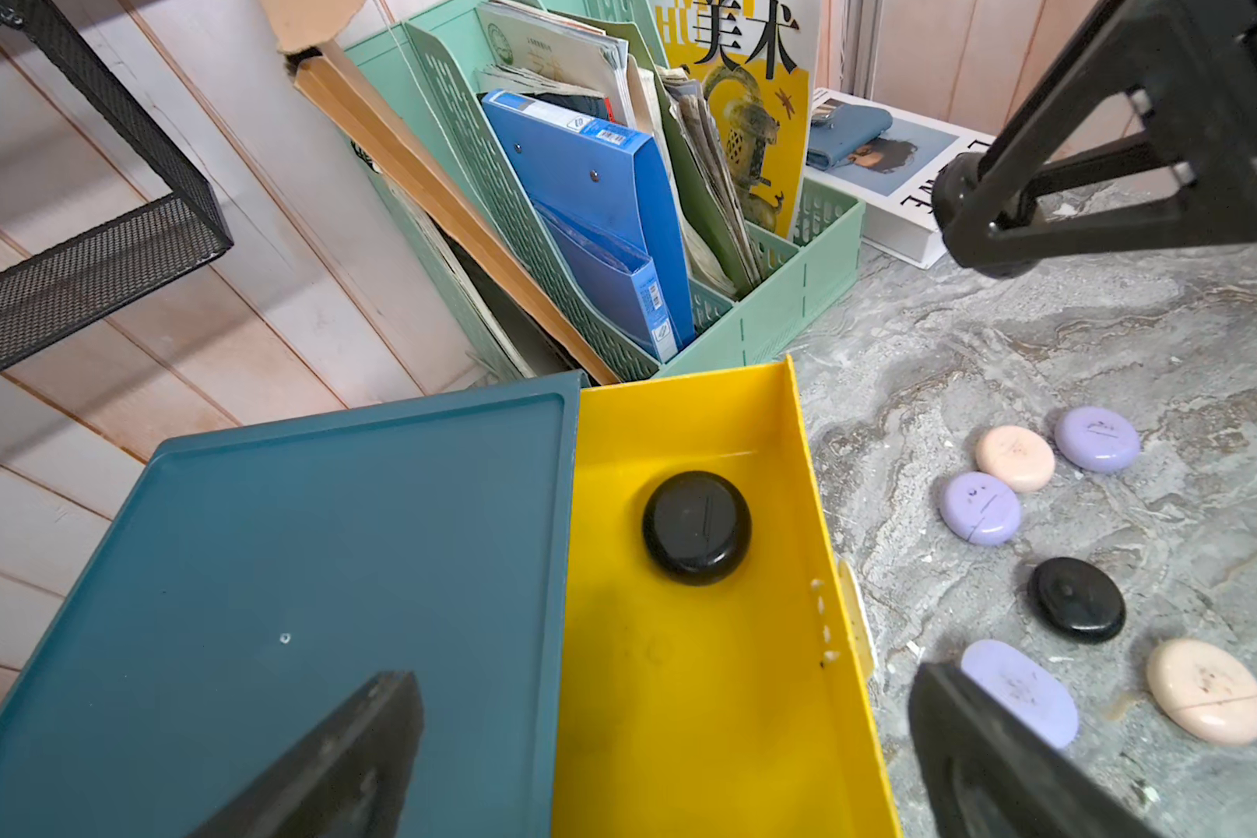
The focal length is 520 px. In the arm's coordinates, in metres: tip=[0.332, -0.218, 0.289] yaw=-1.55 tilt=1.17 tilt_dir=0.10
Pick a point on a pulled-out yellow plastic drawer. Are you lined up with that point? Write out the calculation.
Pulled-out yellow plastic drawer: pixel (715, 723)
Where the gripper would land if it went straight down: (729, 765)
Gap right in the image ≈ -0.004 m
Gap up in the image ≈ 0.012 m
Image right, in the arm's axes = (cos(yaw), sin(yaw)) = (cos(-1.55), sin(-1.55)) = (0.021, -1.000)
Image up, in the arm's axes = (-sin(yaw), cos(yaw)) = (1.000, 0.021)
Move = gap right × image right + gap up × image up = -0.004 × (0.021, -1.000) + 0.012 × (1.000, 0.021) = (0.012, 0.004) m
Goal = tip + move = (0.332, -0.218) + (0.012, 0.004) = (0.344, -0.214) m
Length of the move = √(0.012² + 0.004²) = 0.013 m
Lined up (within 0.02 m)? 0.013 < 0.02, so yes
